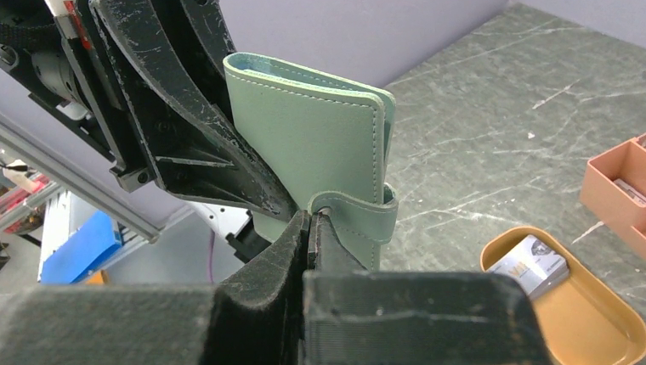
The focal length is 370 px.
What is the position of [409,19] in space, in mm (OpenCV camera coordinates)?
(188, -354, 790)

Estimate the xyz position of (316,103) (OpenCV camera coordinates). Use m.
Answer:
(-0.002, -0.028, 0.129)

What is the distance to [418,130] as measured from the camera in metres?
0.73

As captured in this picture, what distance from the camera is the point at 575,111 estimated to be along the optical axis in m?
0.62

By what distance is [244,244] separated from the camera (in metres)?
0.53

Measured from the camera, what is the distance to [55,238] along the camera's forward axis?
98.0 centimetres

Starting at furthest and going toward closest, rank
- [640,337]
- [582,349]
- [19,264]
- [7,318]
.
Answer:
[19,264], [582,349], [640,337], [7,318]

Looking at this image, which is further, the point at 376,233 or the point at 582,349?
the point at 582,349

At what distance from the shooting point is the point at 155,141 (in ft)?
0.60

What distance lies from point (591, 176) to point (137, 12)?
1.802ft

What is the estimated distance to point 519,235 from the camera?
1.661 ft

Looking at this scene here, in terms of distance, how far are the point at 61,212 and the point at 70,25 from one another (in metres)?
1.11

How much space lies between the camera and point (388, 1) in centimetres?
74.4

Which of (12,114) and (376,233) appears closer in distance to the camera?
(376,233)

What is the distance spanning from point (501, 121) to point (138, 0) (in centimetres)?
65.7

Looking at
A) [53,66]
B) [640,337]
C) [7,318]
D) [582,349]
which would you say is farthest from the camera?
[582,349]

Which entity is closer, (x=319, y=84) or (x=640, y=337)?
(x=319, y=84)

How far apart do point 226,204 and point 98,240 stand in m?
0.85

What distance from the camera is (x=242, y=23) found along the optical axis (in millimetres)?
657

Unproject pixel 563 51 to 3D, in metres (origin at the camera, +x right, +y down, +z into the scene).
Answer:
(0.474, -0.259, 0.710)

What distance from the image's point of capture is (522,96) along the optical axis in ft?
2.25

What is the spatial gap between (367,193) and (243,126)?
63mm

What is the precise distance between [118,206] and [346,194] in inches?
29.36
